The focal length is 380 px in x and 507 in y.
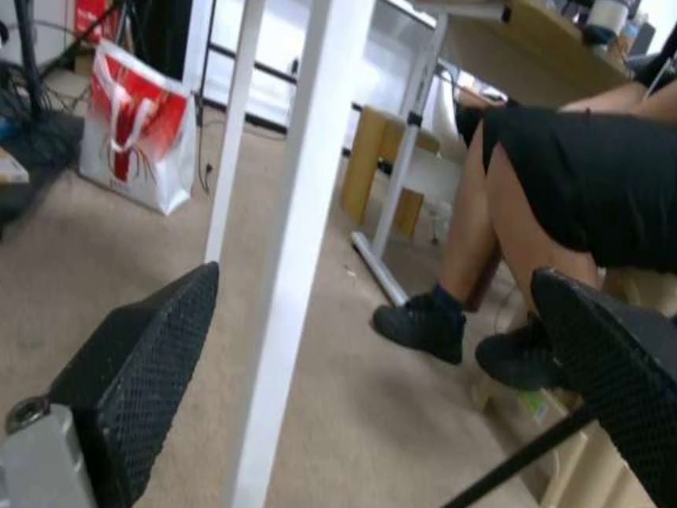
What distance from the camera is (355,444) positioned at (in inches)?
29.39

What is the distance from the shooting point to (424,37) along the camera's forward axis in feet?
10.10

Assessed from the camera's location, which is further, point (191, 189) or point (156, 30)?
point (156, 30)

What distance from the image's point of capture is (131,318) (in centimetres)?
8.7

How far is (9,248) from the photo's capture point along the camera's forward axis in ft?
2.77

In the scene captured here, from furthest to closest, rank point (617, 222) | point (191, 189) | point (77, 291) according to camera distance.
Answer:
point (191, 189)
point (77, 291)
point (617, 222)

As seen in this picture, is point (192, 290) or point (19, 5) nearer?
point (192, 290)

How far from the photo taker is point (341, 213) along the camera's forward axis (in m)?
1.96

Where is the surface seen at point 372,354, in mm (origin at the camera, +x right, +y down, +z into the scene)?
(92, 204, 1029)

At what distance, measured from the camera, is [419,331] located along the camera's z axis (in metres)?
1.12

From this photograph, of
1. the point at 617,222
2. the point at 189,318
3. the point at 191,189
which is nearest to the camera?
the point at 189,318

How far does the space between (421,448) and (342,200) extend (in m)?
1.33

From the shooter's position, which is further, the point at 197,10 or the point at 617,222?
the point at 197,10

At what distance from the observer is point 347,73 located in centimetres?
25.3

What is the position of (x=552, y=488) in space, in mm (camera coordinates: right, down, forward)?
(447, 366, 782)

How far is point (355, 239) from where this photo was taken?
162.0 centimetres

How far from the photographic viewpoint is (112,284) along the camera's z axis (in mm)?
878

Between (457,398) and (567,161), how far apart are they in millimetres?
592

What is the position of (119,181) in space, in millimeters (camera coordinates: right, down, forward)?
(-690, -170, 1204)

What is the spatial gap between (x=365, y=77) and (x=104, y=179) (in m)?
2.26

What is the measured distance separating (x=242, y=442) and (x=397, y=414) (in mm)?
618

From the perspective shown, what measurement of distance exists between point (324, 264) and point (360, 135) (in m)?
0.75

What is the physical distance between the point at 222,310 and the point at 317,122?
2.499 ft
